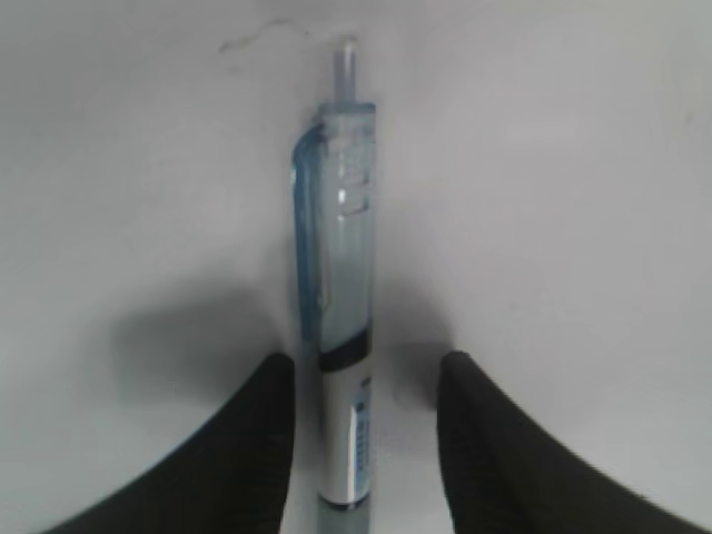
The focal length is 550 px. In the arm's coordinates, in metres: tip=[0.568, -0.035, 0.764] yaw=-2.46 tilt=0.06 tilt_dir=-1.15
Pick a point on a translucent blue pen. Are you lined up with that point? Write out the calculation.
Translucent blue pen: at (332, 172)
Spot straight below the gripper: (366, 392)
Offset right in the image ≈ -0.007 m
Offset up in the image ≈ 0.050 m
Image right, in the arm's axes = (cos(yaw), sin(yaw)) = (cos(-2.46), sin(-2.46)) = (-0.777, -0.630)
Image up, in the arm's axes = (-sin(yaw), cos(yaw)) = (0.630, -0.777)
Move = offset right × image right + offset up × image up = -0.007 × (-0.777, -0.630) + 0.050 × (0.630, -0.777) = (0.037, -0.034) m
Target = tip + move = (0.568, -0.035) + (0.037, -0.034) = (0.605, -0.069) m
Length of the move = √(0.037² + (-0.034)²) = 0.050 m
Lined up (within 0.02 m)? 0.050 ≥ 0.02, so no
